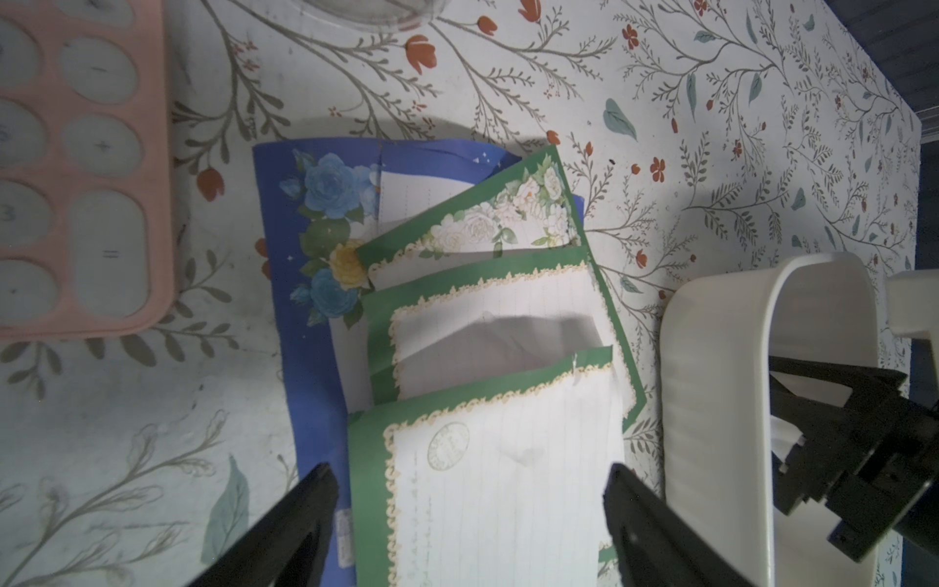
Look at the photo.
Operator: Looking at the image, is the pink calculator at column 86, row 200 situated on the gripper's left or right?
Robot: Left.
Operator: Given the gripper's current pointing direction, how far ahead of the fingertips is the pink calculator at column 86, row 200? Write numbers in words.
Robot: Three centimetres.
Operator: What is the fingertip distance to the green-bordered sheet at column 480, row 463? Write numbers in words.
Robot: Five centimetres.
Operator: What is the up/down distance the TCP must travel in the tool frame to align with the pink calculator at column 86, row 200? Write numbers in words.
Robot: Seven centimetres up.
